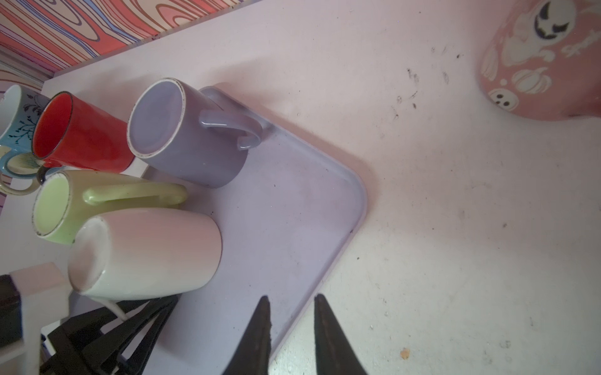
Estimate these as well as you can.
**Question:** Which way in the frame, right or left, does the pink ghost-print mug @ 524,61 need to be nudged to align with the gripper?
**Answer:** left

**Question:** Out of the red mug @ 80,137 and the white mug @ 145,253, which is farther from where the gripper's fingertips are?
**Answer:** the red mug

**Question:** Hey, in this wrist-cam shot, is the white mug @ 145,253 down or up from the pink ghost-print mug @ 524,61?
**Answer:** down

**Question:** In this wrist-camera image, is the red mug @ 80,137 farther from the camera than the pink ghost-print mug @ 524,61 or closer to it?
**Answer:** farther

